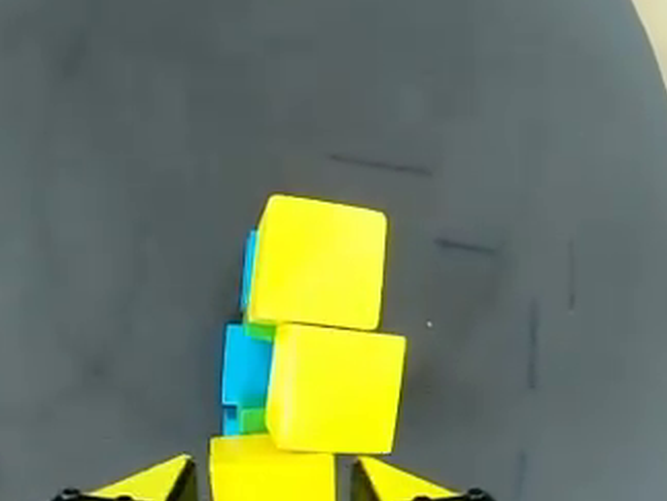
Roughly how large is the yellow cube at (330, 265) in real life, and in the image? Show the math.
True size ~ 3.2 cm
Endpoints: (253, 258), (384, 270)
Size in the image = sqrt((384 - 253)**2 + (270 - 258)**2) = 132 px
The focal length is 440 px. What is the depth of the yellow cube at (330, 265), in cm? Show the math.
Distance = focal length * true size / size in the image = 440 * 3.2 / 132 = 10.7 cm
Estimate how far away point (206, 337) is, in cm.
18.6
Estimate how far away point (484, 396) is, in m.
0.202
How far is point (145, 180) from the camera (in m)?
0.187
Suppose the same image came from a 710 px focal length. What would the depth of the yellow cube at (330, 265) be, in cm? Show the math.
Distance = focal length * true size / size in the image = 710 * 3.2 / 132 = 17.2 cm
